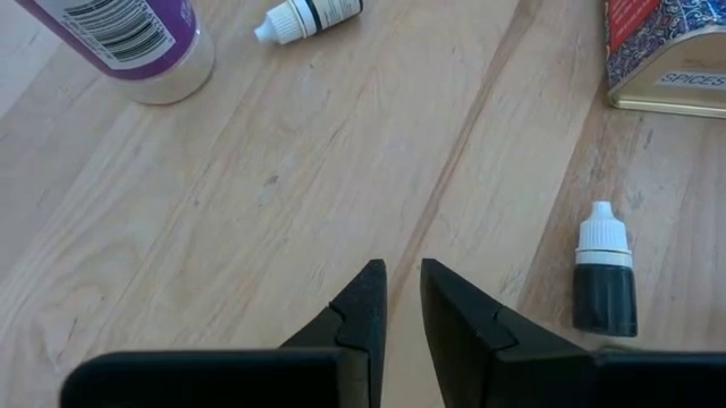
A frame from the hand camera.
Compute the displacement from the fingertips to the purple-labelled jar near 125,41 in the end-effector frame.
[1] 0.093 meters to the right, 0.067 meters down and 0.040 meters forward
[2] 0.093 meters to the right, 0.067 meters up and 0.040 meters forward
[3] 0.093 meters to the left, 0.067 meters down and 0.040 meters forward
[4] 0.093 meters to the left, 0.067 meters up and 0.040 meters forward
[4]
